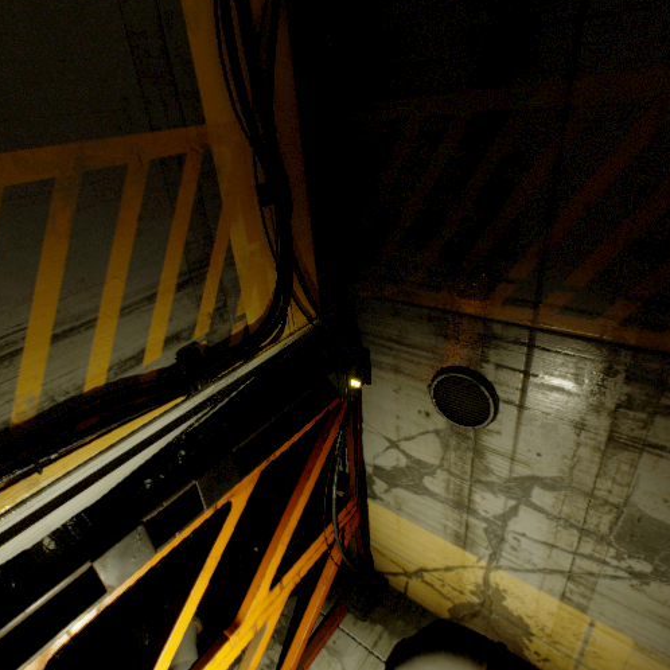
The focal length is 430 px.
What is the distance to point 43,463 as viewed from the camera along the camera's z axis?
9.50ft

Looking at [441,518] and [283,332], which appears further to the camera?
[441,518]

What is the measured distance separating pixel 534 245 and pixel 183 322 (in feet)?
10.5

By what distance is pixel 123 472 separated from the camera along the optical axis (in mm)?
4804

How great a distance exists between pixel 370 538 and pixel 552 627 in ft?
9.88

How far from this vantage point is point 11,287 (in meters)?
2.54

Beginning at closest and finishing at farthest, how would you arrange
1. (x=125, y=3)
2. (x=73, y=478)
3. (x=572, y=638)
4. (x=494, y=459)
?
(x=125, y=3) → (x=73, y=478) → (x=494, y=459) → (x=572, y=638)

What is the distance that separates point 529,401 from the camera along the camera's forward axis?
472cm

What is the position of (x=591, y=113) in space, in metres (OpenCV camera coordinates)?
(1.92, -1.66, 3.40)

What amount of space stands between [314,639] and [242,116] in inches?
312

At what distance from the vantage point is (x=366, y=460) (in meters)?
6.91

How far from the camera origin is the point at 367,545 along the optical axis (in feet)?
25.7

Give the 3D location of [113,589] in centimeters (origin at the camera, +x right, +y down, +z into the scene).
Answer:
(-190, 219, 354)

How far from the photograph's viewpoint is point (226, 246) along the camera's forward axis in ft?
12.4

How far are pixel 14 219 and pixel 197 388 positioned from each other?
1811mm

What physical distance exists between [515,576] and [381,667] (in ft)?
9.56

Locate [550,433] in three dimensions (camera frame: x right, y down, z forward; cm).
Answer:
(231, 107, 473)

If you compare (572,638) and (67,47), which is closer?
(67,47)

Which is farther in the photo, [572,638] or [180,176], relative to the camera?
[572,638]

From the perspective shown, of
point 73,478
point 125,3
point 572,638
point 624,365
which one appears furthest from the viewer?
point 572,638

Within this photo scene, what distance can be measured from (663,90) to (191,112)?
3332mm

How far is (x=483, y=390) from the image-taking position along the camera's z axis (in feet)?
16.1

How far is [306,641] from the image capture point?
265 inches
